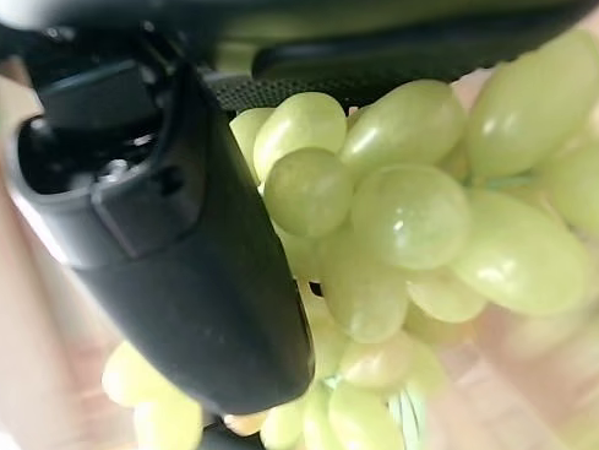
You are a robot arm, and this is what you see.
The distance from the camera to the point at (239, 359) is 3.1 in.
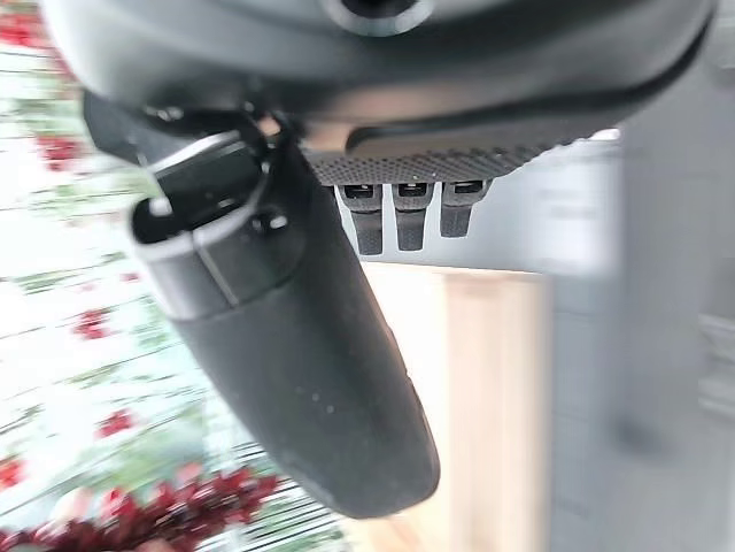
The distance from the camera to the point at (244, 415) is 3.1 in.
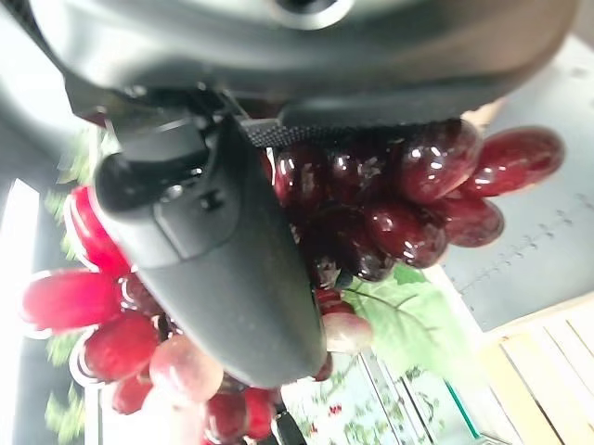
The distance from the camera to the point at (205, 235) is 2.4 in.
